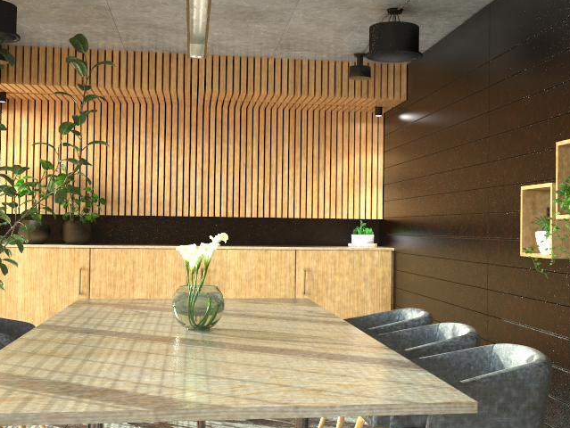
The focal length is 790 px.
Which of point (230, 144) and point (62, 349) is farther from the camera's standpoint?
point (230, 144)

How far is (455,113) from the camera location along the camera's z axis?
25.1ft

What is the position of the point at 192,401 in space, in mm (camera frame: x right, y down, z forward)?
(-305, 619, 2630)

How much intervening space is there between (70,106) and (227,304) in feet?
16.9

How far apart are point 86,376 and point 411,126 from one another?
22.2ft

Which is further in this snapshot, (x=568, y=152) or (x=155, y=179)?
(x=155, y=179)

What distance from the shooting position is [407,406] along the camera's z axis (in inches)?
103

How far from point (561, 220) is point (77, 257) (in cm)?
631

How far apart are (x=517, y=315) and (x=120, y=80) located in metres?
5.24

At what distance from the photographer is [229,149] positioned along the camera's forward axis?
10.3 meters

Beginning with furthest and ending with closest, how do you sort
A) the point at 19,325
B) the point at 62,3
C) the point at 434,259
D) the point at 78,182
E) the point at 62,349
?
the point at 78,182
the point at 434,259
the point at 62,3
the point at 19,325
the point at 62,349

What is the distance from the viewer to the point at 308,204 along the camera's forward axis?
34.2 feet

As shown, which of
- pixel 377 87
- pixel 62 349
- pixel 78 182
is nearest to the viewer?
pixel 62 349

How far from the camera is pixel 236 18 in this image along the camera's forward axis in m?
7.55

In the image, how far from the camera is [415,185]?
9.03 m

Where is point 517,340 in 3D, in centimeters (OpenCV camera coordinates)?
(182, 99, 611)

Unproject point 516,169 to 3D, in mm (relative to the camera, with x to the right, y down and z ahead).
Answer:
(1834, -349, 6169)

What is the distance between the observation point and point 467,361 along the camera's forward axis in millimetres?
4004

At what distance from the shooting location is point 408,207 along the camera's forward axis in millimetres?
9276

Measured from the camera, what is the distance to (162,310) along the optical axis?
215 inches

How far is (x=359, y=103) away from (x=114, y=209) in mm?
3375

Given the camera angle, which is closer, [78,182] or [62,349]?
[62,349]

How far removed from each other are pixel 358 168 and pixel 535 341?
16.6ft
